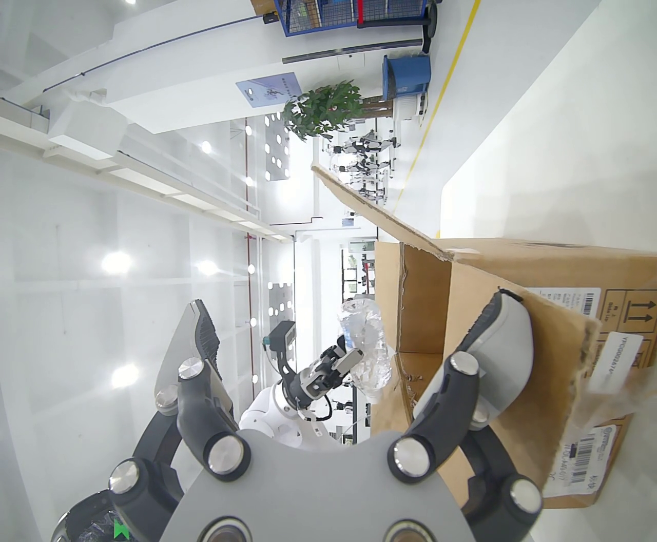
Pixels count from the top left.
Nearer to camera: the bottle at (365, 348), or the surface at (409, 356)?
The bottle at (365, 348)
Which has the lower depth value, the surface at (447, 405) or the surface at (170, 194)?
The surface at (447, 405)
Please identify which of the surface at (405, 329) and the surface at (326, 100) is nearest the camera.
The surface at (405, 329)
How much farther than the surface at (419, 342) is the surface at (279, 208) from the camera, in cm?
564.2 cm
